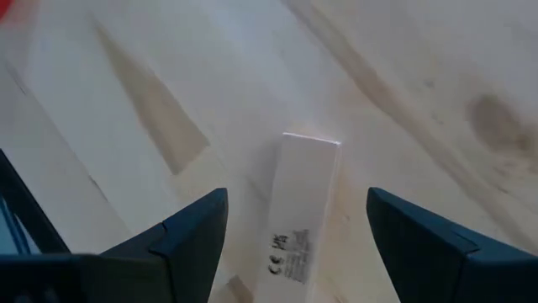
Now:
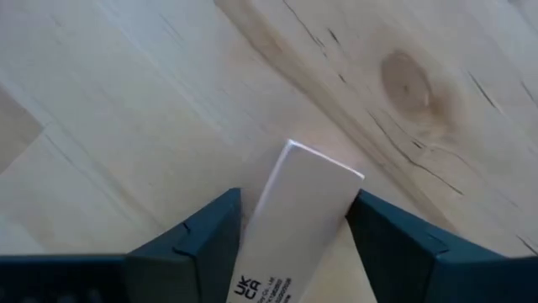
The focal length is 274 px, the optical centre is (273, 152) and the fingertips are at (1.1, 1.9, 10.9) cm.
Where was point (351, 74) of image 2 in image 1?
[442, 113]
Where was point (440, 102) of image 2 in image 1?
[526, 140]
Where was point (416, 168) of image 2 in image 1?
[499, 192]
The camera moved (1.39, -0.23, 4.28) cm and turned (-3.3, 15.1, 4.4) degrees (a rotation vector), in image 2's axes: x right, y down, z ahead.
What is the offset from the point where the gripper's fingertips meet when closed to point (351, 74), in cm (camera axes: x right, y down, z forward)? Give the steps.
Same point in image 1: (442, 113)
Lens distortion: small
Corrected for the turn = (442, 113) rotated by (3.3, -15.1, -4.4) degrees = (352, 93)
Shift in y = 93 - 74 = 19 px
Pixels from centre = 93 - 152 = -59 px
Depth = (focal length · move down - pixels from centre · move ahead) / shift = (274 · (-0.23) - (-59) · 4.28) / 19 = (-63.02 - (-252.52)) / 19 = 189.5 / 19 = 10.0 cm
Right of the camera = (x - centre x) · depth / focal length = (351 - 273) · 10.0 / 274 = 2.8 cm
Down from the camera = (y - centre y) · depth / focal length = (74 - 152) · 10.0 / 274 = -2.8 cm
Offset = (right, down, depth) - fingertips = (2.8, -2.8, 10.0) - (1.1, 1.9, 10.9) = (1.7, -4.7, -0.9) cm
Between the fingers? no
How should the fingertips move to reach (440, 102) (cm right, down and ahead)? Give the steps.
Same point in image 1: (526, 140)
Lens distortion: small
Corrected for the turn = (526, 140) rotated by (3.3, -15.1, -4.4) degrees = (415, 114)
Shift in x = 415 - 440 = -25 px
Pixels from centre = 415 - 273 = 142 px
Depth = (focal length · move right - pixels from centre · move ahead) / shift = (274 · 1.39 - 142 · 4.28) / (-25) = (380.86 - 607.76) / (-25) = -226.9 / (-25) = 9.1 cm
Right of the camera = (x - centre x) · depth / focal length = (440 - 273) · 9.1 / 274 = 5.5 cm
Down from the camera = (y - centre y) · depth / focal length = (102 - 152) · 9.1 / 274 = -1.7 cm
Offset = (right, down, depth) - fingertips = (5.5, -1.7, 9.1) - (1.1, 1.9, 10.9) = (4.4, -3.6, -1.8) cm
Between the fingers? no
